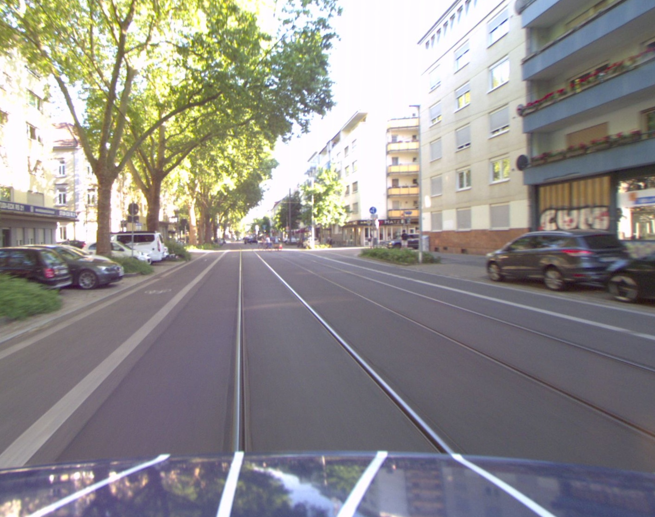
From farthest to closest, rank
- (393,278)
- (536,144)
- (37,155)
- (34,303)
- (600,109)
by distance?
(37,155)
(536,144)
(600,109)
(393,278)
(34,303)

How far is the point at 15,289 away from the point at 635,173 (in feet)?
70.7

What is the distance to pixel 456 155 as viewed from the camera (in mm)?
31762

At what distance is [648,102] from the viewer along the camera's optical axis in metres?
19.0

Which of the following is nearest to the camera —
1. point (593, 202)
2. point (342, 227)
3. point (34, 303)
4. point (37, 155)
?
point (34, 303)

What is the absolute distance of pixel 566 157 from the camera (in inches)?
833

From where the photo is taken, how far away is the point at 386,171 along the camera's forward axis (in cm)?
5536

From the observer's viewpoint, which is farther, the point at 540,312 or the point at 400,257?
the point at 400,257

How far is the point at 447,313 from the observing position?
996 centimetres

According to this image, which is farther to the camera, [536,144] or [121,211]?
[121,211]

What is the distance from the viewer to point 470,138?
99.2 ft

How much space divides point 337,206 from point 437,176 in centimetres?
1970

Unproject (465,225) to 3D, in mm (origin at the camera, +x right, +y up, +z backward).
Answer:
(8758, 2300, -31214)

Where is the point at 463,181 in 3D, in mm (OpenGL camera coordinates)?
(8919, 5417, -31943)

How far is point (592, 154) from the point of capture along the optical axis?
785 inches

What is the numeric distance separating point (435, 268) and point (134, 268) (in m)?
14.7

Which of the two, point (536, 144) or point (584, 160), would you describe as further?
point (536, 144)

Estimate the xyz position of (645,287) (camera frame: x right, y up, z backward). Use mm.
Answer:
(6642, -596, -10928)

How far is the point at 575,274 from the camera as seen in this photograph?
12983 mm

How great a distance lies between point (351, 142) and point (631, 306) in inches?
1990

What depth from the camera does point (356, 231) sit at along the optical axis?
191 ft

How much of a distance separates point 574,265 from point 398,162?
44874mm

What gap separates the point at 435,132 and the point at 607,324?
27521 millimetres
